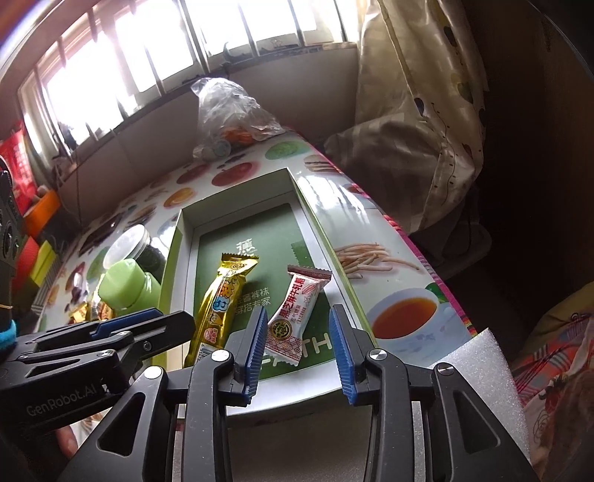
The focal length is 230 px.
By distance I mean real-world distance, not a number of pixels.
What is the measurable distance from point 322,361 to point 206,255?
0.559 feet

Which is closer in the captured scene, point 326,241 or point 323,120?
point 326,241

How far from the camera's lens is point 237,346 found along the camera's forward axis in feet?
0.285

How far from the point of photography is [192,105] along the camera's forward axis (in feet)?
1.591

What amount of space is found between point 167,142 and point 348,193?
564 mm

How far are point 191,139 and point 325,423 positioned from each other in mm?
683

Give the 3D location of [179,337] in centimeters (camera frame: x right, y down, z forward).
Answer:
(-6.8, 4.9, 11.4)

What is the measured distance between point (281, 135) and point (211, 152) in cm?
17.1

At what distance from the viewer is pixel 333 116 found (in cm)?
59.3

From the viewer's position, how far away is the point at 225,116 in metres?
0.412

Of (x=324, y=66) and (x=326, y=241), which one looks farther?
(x=324, y=66)

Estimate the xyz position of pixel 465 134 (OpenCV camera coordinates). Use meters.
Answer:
(0.376, -0.262, 0.352)

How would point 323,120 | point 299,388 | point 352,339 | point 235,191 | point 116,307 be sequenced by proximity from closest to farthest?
1. point 352,339
2. point 299,388
3. point 116,307
4. point 235,191
5. point 323,120

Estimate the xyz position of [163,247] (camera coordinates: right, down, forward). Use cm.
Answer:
(-18.9, -0.7, 28.6)

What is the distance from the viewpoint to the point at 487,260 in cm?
54.9

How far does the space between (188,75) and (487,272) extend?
108.2cm

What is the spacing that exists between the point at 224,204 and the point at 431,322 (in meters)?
0.257

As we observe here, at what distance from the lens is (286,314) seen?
0.482 ft

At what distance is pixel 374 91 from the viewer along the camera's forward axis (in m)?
0.496

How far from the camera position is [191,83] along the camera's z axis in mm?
450

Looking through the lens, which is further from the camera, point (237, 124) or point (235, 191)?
point (237, 124)

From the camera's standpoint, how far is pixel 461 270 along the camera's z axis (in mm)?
524

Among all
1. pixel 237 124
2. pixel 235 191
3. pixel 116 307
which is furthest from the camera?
pixel 237 124
